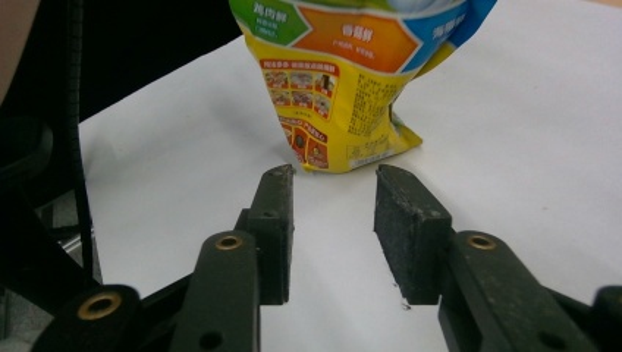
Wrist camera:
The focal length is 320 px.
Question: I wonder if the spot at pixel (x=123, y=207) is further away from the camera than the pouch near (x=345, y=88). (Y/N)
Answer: Y

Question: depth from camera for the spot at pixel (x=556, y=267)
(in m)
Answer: Estimated at 0.179 m.

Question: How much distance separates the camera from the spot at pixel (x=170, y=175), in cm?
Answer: About 30.0 cm from the camera.

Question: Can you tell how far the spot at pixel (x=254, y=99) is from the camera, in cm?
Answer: Approximately 34.0 cm.

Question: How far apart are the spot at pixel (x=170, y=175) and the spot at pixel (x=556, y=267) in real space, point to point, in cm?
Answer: Somewhere around 30.1 cm.

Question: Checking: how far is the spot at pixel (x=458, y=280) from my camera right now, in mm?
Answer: Around 65 mm.

